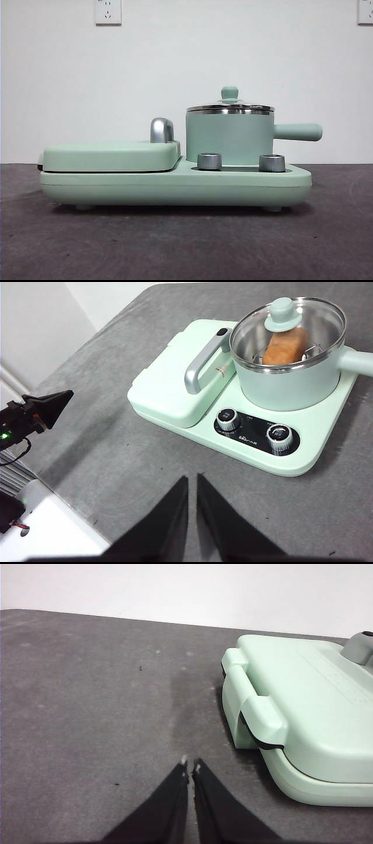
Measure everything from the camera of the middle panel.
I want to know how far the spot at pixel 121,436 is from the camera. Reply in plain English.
Maybe 56.7cm.
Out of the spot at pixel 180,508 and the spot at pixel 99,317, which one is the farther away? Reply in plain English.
Looks like the spot at pixel 99,317.
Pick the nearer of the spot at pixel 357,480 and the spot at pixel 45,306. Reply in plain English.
That's the spot at pixel 357,480.
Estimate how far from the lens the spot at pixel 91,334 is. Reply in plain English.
That's 159.4cm.
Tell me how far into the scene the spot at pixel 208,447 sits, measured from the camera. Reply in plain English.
Close to 44.1cm.
